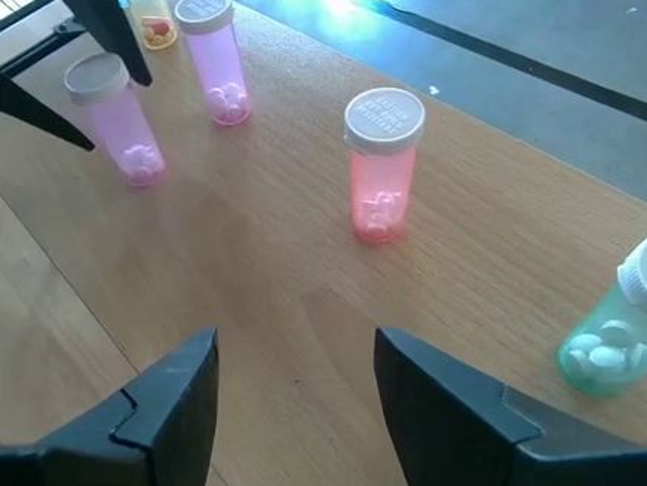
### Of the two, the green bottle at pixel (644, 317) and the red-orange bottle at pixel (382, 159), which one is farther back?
the red-orange bottle

